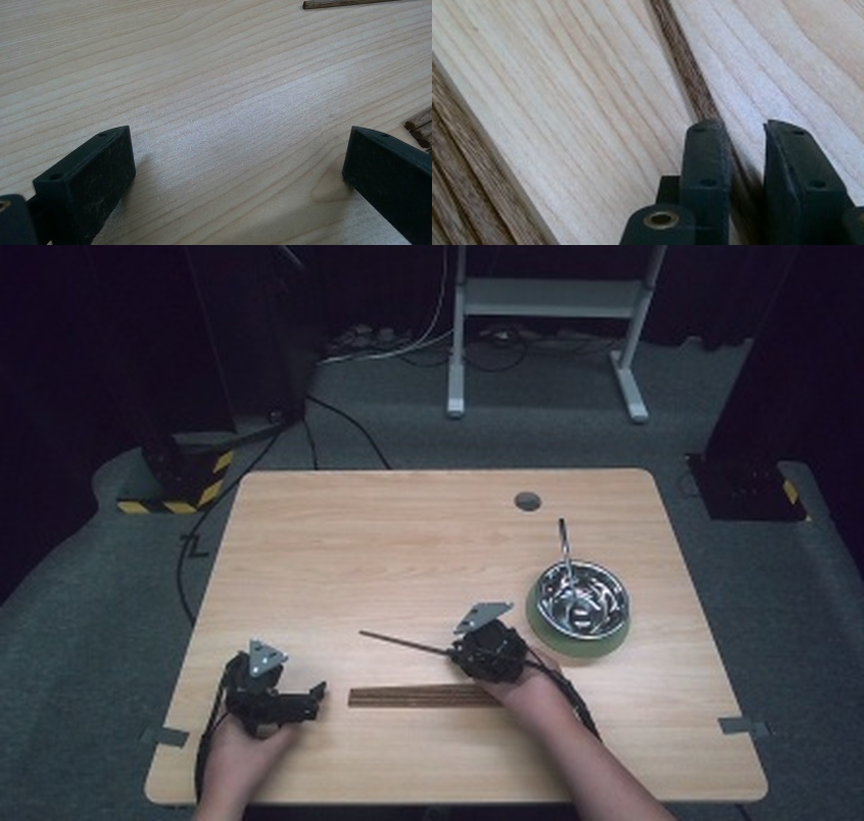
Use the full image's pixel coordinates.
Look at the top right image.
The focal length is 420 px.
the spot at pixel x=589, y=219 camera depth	11.1 cm
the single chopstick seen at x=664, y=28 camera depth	13.3 cm
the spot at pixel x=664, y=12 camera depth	13.6 cm
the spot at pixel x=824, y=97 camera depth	11.7 cm
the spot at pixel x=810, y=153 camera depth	8.0 cm
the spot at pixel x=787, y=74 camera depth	12.2 cm
